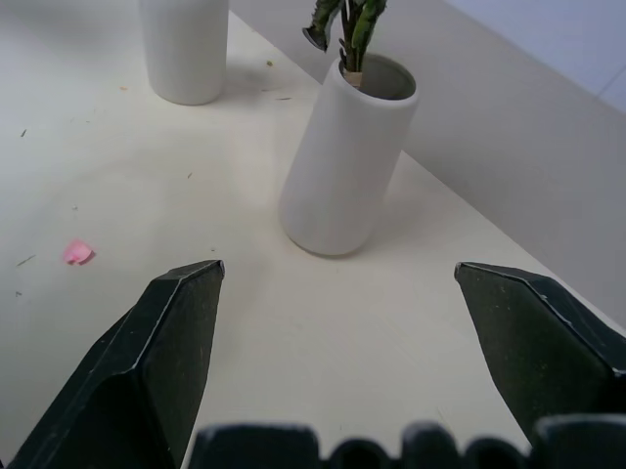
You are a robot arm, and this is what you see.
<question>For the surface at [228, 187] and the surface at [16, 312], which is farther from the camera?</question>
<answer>Probably the surface at [228, 187].</answer>
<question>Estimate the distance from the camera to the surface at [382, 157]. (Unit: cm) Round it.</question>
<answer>26 cm.</answer>
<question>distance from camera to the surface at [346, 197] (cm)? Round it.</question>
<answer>About 28 cm from the camera.</answer>
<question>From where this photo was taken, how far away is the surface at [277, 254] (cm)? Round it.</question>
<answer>Looks like 32 cm.</answer>
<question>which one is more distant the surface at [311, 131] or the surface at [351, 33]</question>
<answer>I think the surface at [311, 131].</answer>
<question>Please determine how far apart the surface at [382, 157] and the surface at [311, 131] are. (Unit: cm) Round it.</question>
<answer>~5 cm</answer>
